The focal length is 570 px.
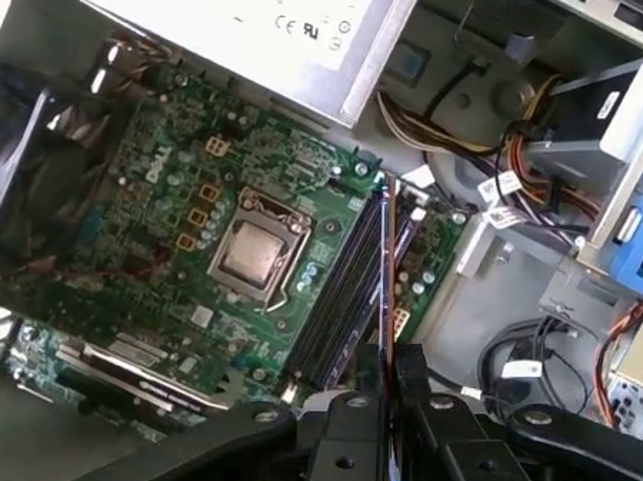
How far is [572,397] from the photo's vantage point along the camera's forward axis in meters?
0.40

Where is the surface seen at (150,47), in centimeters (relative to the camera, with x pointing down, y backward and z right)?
(-10.5, -30.6, -9.3)

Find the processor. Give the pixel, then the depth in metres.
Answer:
(256, 254), 0.380 metres

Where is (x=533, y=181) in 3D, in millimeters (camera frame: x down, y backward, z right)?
(-37, -349, 134)

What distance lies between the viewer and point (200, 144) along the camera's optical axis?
0.37 metres

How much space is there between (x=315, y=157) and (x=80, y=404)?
0.774 feet

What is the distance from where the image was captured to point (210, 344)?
0.39m

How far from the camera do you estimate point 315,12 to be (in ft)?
0.73

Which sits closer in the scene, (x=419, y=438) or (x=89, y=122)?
(x=419, y=438)

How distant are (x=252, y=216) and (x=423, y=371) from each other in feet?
0.81

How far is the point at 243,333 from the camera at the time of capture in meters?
0.39

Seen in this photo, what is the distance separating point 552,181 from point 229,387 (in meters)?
0.24

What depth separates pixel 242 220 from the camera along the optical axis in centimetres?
37.6

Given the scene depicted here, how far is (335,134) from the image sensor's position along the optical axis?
0.38 meters

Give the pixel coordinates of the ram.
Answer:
(387, 279)

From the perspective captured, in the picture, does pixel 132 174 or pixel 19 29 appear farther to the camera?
pixel 132 174

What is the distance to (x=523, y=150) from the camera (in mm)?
328

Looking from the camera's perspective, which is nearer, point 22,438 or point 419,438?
point 419,438

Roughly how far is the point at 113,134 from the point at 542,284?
296 millimetres
